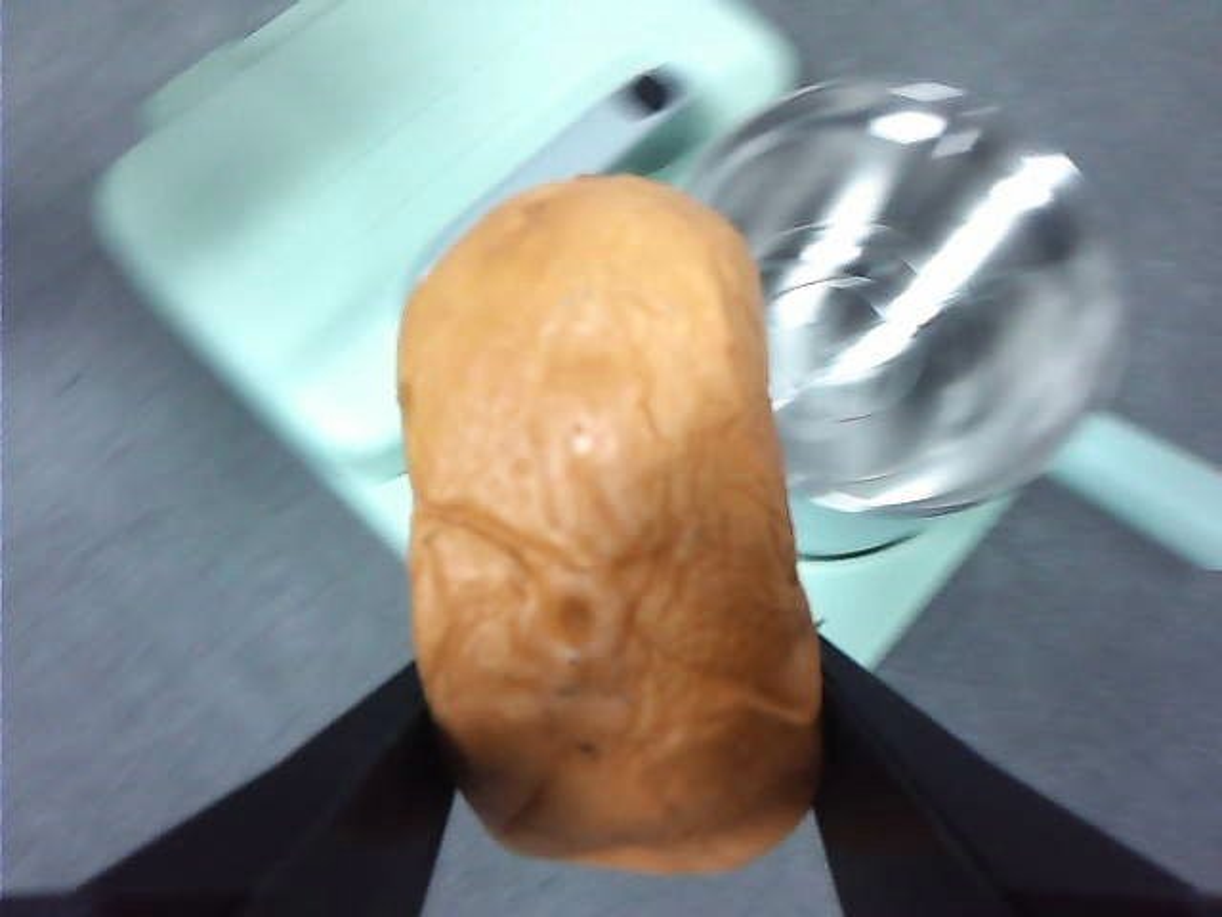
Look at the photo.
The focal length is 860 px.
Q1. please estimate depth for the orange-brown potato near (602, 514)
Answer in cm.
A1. The camera is 9.3cm from the orange-brown potato near (602, 514).

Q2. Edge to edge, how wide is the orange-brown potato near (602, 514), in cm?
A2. About 4.6cm.

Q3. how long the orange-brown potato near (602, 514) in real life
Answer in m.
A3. About 0.085m.

